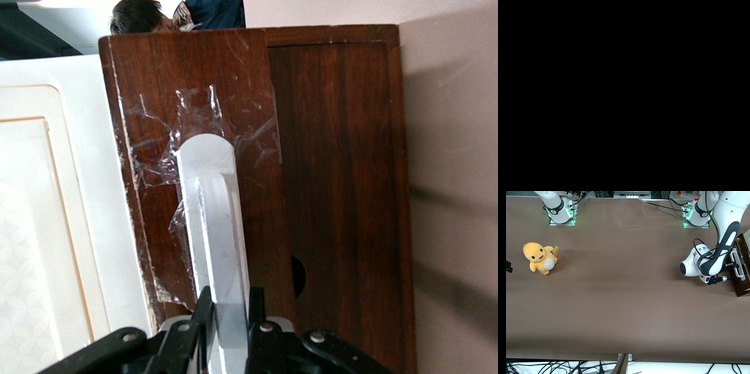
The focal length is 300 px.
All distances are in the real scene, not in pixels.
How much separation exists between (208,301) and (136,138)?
0.09m

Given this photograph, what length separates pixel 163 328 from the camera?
122 mm

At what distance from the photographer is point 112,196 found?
20.2 cm

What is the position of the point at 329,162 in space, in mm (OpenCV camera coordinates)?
(57, -20, 219)

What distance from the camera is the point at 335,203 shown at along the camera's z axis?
22.5cm

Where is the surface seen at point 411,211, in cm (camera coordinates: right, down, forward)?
(12.7, 1.5, 23.9)

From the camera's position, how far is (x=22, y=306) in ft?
0.66

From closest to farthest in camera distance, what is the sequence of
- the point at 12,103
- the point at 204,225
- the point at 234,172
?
the point at 204,225, the point at 234,172, the point at 12,103

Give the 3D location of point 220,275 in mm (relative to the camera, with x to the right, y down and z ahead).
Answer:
(-14, 38, 138)

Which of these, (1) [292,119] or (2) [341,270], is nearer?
(1) [292,119]

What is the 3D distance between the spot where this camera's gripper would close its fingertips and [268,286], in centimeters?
2.9

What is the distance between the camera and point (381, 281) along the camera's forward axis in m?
0.24

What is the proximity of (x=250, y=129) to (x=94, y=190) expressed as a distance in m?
0.11

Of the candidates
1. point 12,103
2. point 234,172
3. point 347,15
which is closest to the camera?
point 234,172

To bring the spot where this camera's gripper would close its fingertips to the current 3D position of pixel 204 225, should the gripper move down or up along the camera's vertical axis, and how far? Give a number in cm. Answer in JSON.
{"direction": "up", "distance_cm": 3.7}

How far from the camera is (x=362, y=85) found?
217mm

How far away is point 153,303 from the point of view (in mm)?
209

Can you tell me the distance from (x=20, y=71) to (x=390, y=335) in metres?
0.33

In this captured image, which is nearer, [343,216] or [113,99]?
[113,99]

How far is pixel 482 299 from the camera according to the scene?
0.626 feet

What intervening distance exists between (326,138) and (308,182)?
0.03m

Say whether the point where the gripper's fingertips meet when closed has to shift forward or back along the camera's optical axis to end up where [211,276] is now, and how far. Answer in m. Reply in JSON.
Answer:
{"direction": "back", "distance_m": 0.025}

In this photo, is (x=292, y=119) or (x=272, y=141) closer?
(x=272, y=141)

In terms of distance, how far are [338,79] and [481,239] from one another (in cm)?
13.7

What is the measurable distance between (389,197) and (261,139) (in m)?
0.13

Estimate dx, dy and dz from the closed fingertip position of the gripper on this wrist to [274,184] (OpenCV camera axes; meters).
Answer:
(0.025, -0.056, 0.010)

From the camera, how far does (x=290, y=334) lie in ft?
0.39
